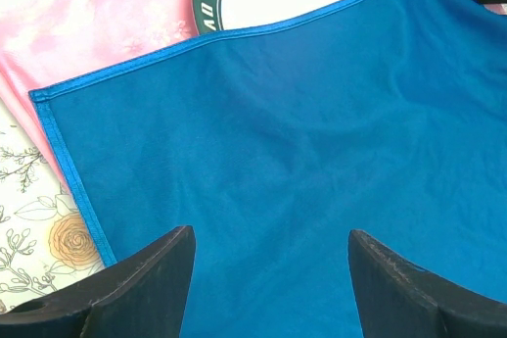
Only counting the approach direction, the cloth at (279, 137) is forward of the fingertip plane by 6.2 in.
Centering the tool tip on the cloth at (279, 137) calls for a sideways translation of 0.2 in right.
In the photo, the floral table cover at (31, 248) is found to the left of the gripper.
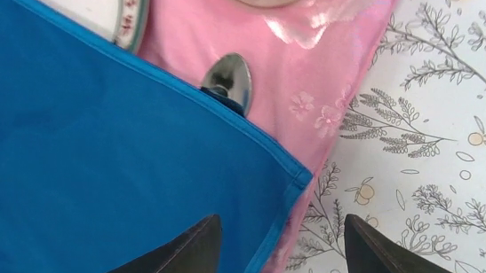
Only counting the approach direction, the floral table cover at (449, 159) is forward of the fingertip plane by 2.6 in.
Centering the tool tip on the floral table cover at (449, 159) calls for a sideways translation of 4.1 in right.
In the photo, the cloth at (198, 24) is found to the left of the gripper.
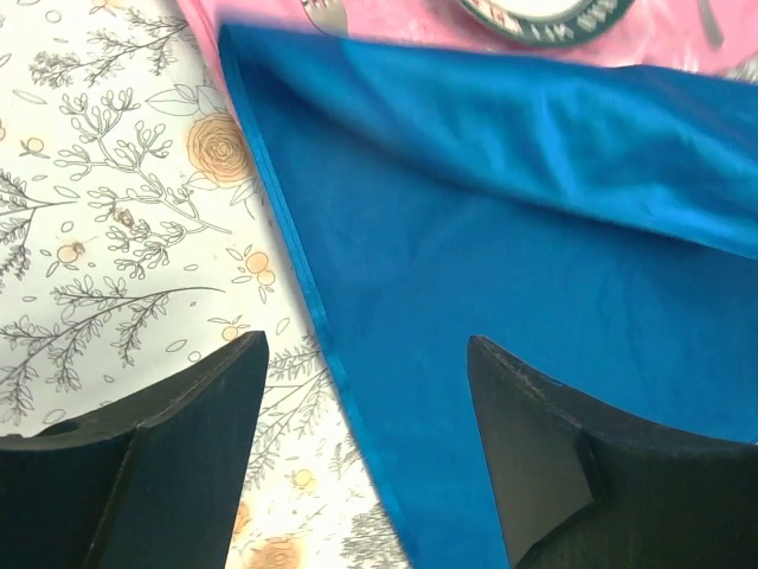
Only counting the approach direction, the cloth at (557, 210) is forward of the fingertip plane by 6.7 in.
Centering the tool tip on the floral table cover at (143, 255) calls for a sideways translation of 4.6 in left.
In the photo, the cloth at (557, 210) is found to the right of the gripper.
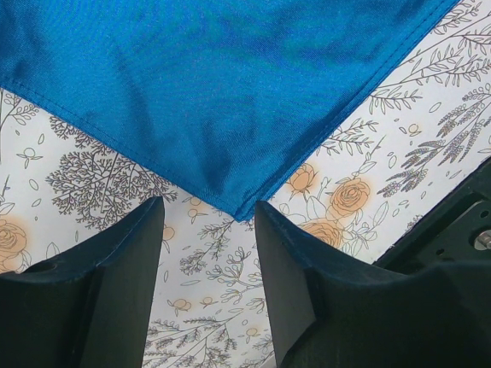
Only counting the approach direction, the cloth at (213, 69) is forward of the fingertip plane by 2.6 in.
